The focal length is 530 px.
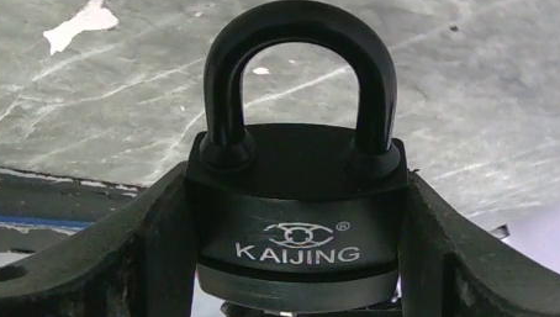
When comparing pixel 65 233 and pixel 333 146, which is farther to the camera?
pixel 65 233

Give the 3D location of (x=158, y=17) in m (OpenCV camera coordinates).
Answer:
(-0.047, -0.055, 0.209)

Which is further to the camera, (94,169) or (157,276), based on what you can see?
(94,169)

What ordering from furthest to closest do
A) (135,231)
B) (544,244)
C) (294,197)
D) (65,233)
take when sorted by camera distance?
(544,244)
(65,233)
(294,197)
(135,231)

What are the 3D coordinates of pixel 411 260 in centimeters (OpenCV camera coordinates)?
(3.0, 2.3, 12.0)

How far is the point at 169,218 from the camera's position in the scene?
0.110m

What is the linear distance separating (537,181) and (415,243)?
0.472 meters

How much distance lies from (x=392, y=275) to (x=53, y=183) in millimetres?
244

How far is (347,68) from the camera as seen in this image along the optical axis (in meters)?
0.266

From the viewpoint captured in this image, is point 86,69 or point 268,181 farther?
point 86,69

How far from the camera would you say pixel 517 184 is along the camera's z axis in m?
0.516

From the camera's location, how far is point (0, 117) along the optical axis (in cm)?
25.3

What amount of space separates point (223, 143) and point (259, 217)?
1.9cm

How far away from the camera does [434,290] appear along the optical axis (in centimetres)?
9.5

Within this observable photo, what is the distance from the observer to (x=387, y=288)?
137mm

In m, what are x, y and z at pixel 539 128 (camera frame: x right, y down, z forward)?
(0.200, -0.022, 0.393)

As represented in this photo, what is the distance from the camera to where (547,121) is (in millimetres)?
382

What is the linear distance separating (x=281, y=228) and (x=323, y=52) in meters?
0.143

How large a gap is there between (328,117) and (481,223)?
1.334 feet

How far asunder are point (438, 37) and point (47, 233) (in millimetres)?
285

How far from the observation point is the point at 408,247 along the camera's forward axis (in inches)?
4.79

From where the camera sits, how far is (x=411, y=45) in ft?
0.840

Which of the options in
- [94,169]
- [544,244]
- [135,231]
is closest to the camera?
[135,231]
